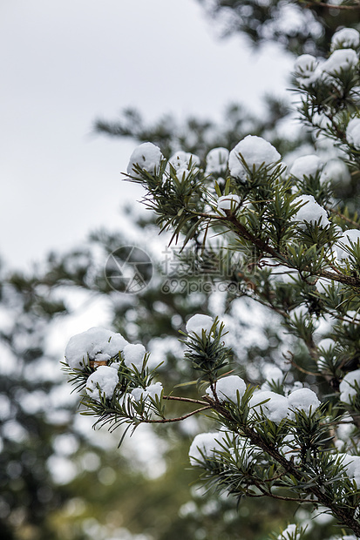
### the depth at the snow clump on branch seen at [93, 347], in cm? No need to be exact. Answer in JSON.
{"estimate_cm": 60}

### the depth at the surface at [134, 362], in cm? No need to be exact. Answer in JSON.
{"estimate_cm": 60}

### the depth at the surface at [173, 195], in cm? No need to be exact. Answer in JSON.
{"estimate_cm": 58}

